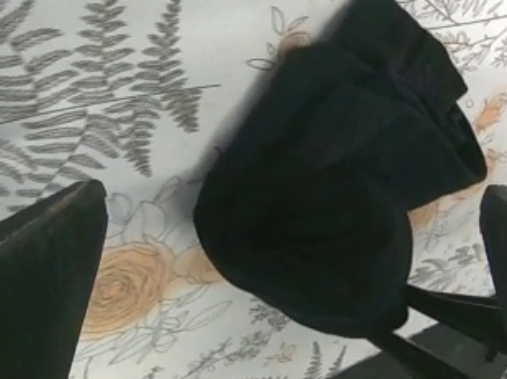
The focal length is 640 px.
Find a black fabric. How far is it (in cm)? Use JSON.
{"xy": [355, 136], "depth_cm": 20.0}
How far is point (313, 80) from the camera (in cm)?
19.8
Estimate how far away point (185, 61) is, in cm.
18.1
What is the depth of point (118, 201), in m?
0.192
